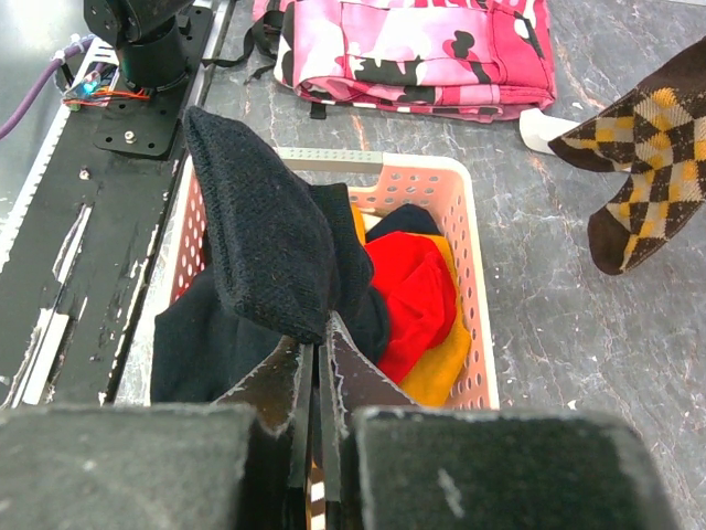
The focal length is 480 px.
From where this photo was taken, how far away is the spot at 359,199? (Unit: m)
0.394 m

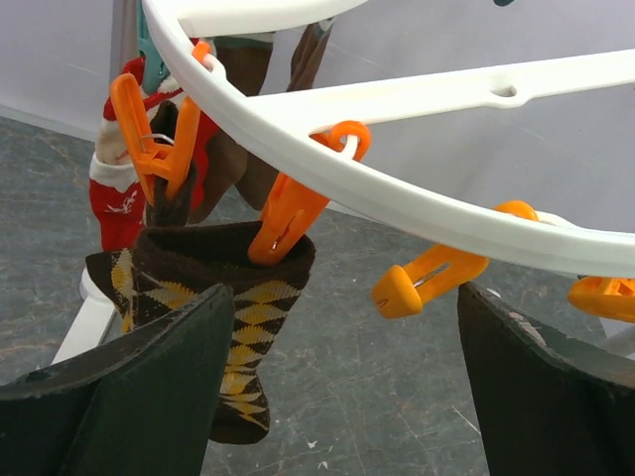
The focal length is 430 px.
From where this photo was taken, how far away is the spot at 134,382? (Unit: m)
0.082 m

